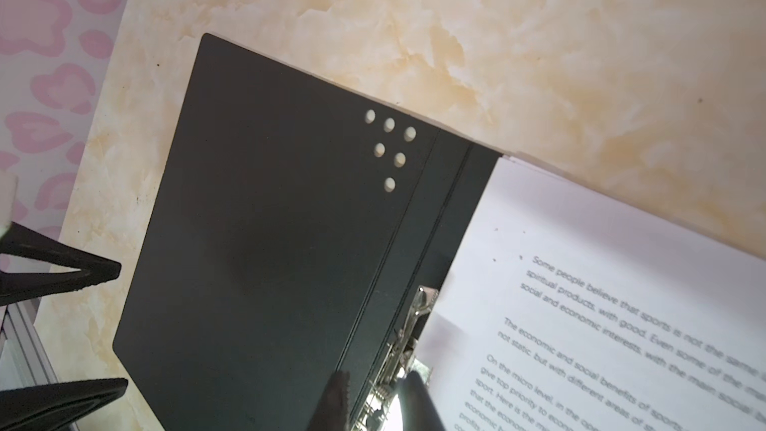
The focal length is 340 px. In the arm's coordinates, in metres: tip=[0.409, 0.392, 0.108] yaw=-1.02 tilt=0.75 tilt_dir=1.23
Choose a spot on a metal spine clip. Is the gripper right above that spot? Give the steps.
Metal spine clip: at (377, 428)
Where the gripper would land: (458, 315)
Gap right in the picture ≈ -0.049 m
Gap up in the picture ≈ -0.065 m
Picture right, in the arm's axes = (cos(yaw), sin(yaw)) = (cos(-1.02), sin(-1.02)) = (0.523, -0.852)
Picture up, in the arm's axes = (-sin(yaw), cos(yaw)) = (0.852, 0.523)
Move = gap right × picture right + gap up × picture up = -0.049 × (0.523, -0.852) + (-0.065) × (0.852, 0.523) = (-0.081, 0.008) m
Target = tip + move = (0.409, 0.392) + (-0.081, 0.008) = (0.328, 0.400) m
Length of the move = √((-0.081)² + 0.008²) = 0.081 m
Lined up (within 0.02 m)? 0.081 ≥ 0.02, so no
